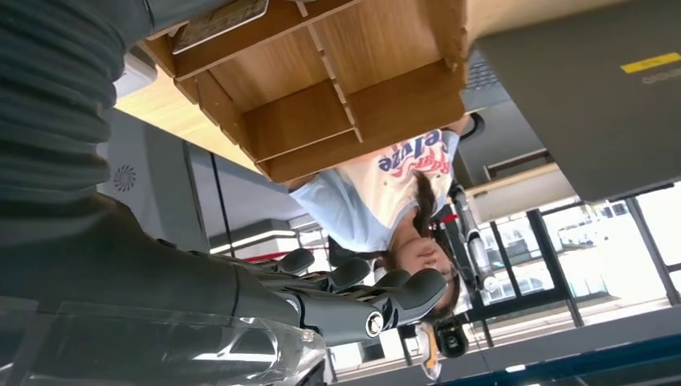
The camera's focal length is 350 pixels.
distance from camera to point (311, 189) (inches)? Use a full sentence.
The distance between the lens and point (311, 189) is 33.8 inches.

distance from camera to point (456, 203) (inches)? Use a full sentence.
The distance between the lens and point (456, 203) is 87.0 inches.

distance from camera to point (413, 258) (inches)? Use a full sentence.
The distance between the lens and point (413, 258) is 37.5 inches.

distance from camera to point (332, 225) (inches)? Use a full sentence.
The distance between the lens and point (332, 225) is 35.1 inches.

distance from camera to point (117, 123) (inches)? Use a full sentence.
The distance between the lens and point (117, 123) is 48.3 inches.

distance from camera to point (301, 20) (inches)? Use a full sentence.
The distance between the lens and point (301, 20) is 8.4 inches.

